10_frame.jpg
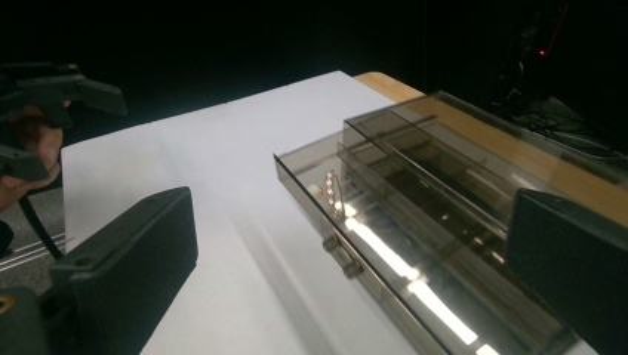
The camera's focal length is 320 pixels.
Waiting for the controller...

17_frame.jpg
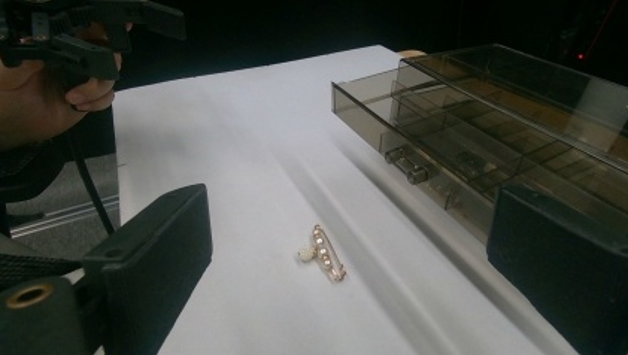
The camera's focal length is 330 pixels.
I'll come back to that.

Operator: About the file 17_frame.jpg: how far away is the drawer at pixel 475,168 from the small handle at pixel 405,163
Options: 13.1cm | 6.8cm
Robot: 6.8cm
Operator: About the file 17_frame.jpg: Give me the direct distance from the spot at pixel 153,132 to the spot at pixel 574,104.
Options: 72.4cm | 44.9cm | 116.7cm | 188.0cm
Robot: 44.9cm
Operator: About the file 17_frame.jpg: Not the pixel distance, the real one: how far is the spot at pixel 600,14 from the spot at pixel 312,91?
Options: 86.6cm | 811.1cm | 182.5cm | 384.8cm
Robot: 182.5cm
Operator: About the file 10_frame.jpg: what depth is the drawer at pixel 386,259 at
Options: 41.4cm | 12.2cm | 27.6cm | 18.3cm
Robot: 27.6cm
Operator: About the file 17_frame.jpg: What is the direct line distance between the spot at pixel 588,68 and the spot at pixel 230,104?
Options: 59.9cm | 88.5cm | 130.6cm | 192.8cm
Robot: 192.8cm
